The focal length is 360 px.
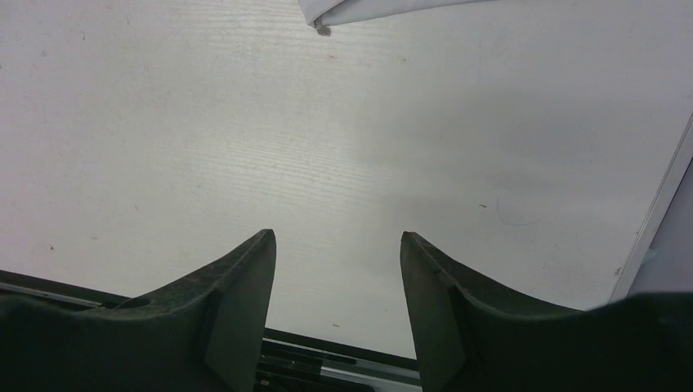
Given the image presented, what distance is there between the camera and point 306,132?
251mm

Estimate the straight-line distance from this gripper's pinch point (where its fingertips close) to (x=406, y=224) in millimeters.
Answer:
122

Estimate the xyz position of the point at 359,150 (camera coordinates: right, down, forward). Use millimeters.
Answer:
(11, -31, 249)

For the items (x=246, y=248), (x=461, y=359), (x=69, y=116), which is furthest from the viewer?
(x=69, y=116)

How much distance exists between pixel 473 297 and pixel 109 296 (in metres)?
0.36

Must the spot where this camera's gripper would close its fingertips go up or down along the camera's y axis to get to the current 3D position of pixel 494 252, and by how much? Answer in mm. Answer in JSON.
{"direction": "down", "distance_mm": 24}

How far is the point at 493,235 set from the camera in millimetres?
253

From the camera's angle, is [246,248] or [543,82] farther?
[543,82]

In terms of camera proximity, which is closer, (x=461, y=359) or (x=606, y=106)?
(x=461, y=359)

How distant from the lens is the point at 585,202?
9.29 inches

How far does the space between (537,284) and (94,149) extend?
0.36m

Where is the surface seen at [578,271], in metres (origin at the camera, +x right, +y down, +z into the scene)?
(0.169, 0.055, 0.252)

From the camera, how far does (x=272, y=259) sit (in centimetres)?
14.4

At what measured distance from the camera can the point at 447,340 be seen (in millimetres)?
84

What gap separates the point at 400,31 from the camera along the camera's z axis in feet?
0.72

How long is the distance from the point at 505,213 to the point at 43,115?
14.25 inches

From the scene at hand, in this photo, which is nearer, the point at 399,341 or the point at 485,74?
the point at 485,74

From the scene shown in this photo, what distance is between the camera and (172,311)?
0.216 feet

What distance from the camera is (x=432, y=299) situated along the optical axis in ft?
0.32

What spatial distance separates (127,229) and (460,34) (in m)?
0.30

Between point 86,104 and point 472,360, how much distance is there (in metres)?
0.32

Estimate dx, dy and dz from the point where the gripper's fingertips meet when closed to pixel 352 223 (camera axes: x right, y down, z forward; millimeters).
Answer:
(10, 3, 118)

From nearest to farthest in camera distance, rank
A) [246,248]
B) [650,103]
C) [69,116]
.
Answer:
[246,248] < [650,103] < [69,116]

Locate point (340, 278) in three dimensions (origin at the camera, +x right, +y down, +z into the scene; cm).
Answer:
(-0.3, 6.6, 28.5)

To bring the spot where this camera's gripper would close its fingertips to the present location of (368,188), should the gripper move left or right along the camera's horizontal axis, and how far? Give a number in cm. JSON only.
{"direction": "right", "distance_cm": 2.1}

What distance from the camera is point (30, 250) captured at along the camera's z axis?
0.33 metres

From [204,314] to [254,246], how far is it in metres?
0.05
